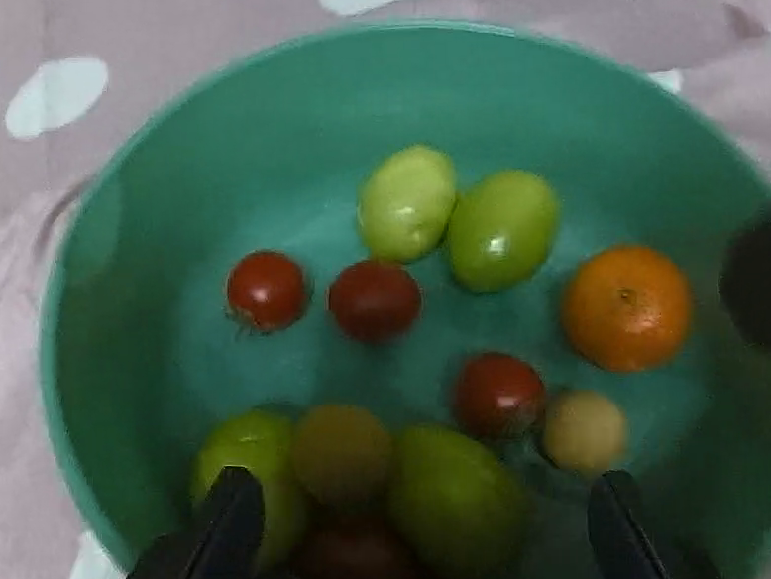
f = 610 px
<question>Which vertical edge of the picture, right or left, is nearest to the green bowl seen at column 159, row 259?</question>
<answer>left</answer>
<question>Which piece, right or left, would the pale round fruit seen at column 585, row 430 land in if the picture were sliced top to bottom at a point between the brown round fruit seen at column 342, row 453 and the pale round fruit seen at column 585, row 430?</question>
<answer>right</answer>
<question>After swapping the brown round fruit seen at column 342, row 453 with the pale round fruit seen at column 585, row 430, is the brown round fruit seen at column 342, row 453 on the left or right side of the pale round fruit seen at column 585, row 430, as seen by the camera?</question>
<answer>right</answer>
